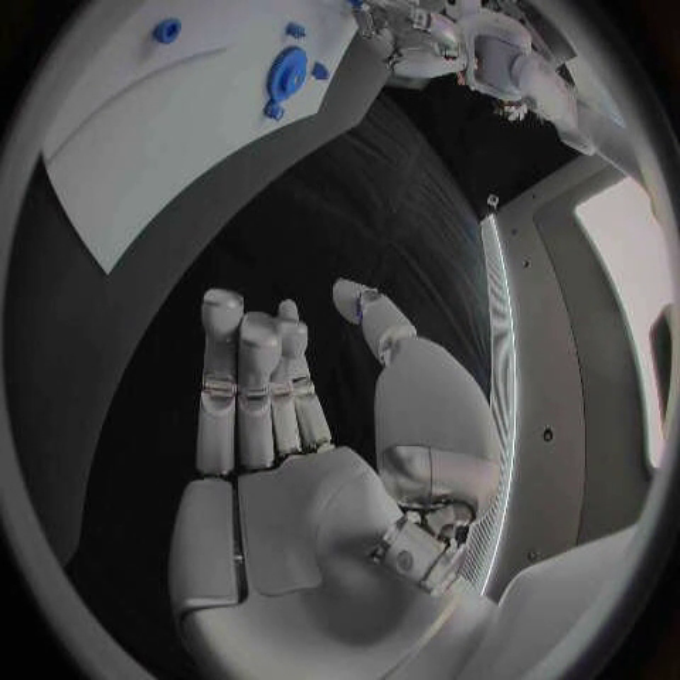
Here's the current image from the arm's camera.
Query: 0.3m — is the point at column 214, row 182 closer than that to the camera? Write 1 for yes and 0 for no.
Result: 1
Query: How far back from the lens is the point at column 193, row 208? Tell me briefly.
Result: The point at column 193, row 208 sits about 0.178m away.
Query: How far away from the viewer does the point at column 211, row 166 sit? Tell me briefly.
Result: Roughly 0.158m.
Query: Looking at this photo, what's the depth of the point at column 191, row 254? Tell me briefly.
Result: It's roughly 0.234m from the lens.
Query: How far off is the point at column 214, row 176 from whoever took this picture? Tell me briefly.
Result: Close to 0.177m.
Query: If you measured straight from the point at column 191, row 254 to the point at column 211, row 166 with a ruler, what would you get? Tell me briefly.
Result: 0.122m or so.
